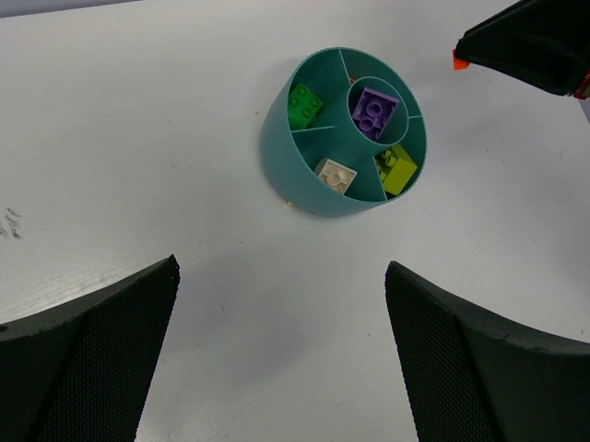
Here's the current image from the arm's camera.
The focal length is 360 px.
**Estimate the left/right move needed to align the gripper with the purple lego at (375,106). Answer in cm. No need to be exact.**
right by 7 centimeters

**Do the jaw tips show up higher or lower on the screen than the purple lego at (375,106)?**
lower

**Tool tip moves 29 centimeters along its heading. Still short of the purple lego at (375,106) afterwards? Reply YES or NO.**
NO

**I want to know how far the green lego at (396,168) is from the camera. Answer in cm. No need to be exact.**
approx. 31 centimeters

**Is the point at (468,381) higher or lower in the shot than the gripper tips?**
lower

